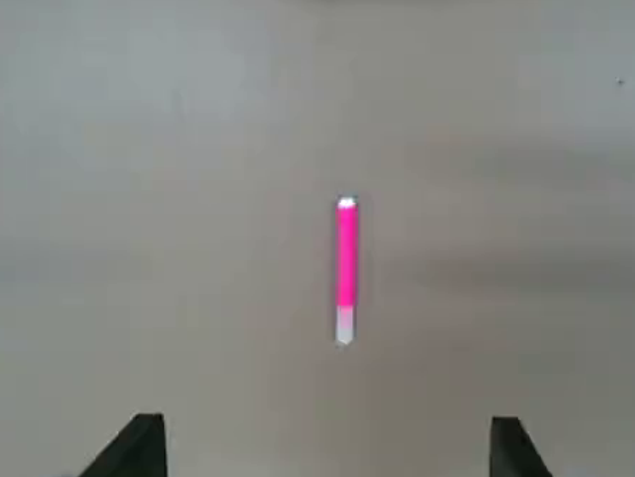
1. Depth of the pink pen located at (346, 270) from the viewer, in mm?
490 mm
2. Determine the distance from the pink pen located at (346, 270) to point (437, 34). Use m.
0.213 m
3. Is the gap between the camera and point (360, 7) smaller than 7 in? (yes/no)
No
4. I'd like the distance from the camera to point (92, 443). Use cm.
56.3 cm
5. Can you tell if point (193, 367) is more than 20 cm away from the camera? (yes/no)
Yes
